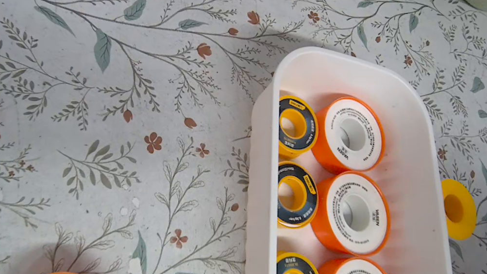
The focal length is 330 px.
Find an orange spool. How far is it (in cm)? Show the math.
Location: (352, 213)
Opposite edges: (345, 252), (359, 172)
Apparent span = √((359 - 345)² + (252 - 172)²) = 81 px
Physical span ≈ 7.1 cm
Depth = focal length · physical span / apparent span = 330 · 7.1 / 81 = 28.9 cm
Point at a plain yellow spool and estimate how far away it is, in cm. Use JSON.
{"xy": [459, 200], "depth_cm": 33.7}
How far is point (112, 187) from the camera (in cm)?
26.6
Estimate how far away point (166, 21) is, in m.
0.318
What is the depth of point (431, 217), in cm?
28.4
